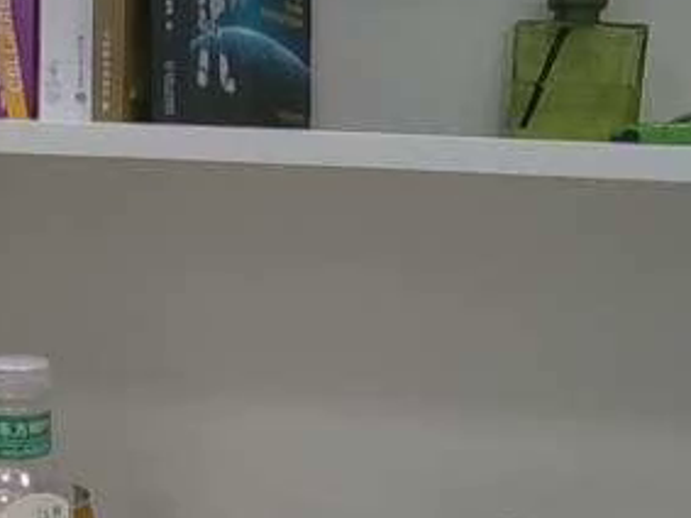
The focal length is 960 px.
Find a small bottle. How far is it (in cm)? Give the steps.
Position in the image: (575, 91)
Endpoints: (511, 54), (642, 65)
Span in pixels = √((642 − 511)² + (65 − 54)²) = 131 px
Physical span ≈ 8.9 cm
Distance from the camera = focal length × physical span ÷ span in pixels = 960 × 8.9 ÷ 131 = 65.2 cm
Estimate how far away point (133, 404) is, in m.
0.78
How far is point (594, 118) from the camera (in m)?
0.67
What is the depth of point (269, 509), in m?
0.79
